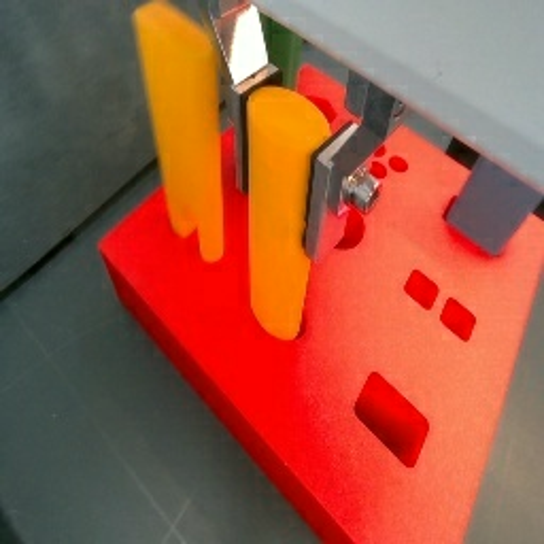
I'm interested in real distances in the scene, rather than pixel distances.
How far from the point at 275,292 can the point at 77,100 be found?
8.66 inches

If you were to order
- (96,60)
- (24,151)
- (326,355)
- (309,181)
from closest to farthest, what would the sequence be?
(309,181) → (326,355) → (24,151) → (96,60)

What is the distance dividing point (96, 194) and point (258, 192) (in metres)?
0.205

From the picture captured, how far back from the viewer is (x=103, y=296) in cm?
25.1

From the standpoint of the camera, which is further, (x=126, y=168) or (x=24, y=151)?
(x=126, y=168)

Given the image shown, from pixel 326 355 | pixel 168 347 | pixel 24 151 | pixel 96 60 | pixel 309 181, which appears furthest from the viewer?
pixel 96 60

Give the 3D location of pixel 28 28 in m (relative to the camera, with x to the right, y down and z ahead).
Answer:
(-0.176, -0.137, 0.246)

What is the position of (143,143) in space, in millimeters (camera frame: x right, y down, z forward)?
(-111, -90, 302)

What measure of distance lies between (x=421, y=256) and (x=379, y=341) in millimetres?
63

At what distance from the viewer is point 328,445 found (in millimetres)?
167

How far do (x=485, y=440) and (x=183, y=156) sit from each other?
191 mm

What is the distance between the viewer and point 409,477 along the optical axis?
163mm

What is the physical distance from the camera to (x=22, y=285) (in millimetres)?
250

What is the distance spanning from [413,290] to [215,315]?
0.135 meters

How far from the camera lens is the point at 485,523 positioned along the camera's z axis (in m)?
0.200

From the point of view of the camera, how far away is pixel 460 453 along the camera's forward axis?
16.9 centimetres

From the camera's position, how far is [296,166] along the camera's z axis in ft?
0.378

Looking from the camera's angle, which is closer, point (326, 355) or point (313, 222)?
point (313, 222)

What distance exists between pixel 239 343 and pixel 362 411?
0.088 metres

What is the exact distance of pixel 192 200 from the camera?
18.2 centimetres

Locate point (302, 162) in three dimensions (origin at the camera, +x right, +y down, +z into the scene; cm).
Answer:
(1.3, -2.9, 11.4)

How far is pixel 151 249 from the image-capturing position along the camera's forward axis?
212 millimetres

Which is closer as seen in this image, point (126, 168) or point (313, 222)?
point (313, 222)
